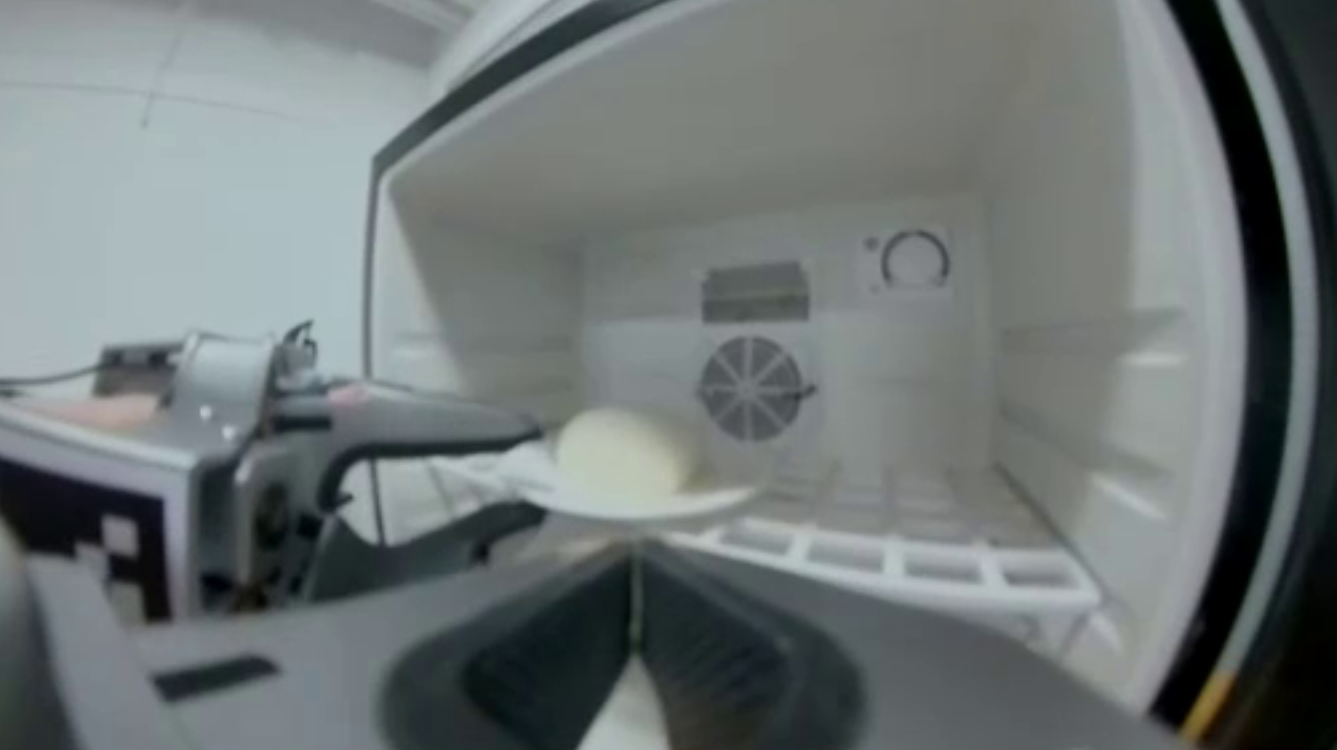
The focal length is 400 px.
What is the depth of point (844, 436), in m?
0.262
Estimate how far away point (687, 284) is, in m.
0.328
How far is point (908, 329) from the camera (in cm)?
23.8
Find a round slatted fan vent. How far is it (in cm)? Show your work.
Location: (751, 388)
Edge pixels: (713, 356), (793, 423)
Size in the image = sqrt((793 - 713)^2 + (423 - 356)^2) = 104 px
True size ≈ 7.9 cm
Depth = focal length * true size / size in the image = 400 * 7.9 / 104 = 30.4 cm
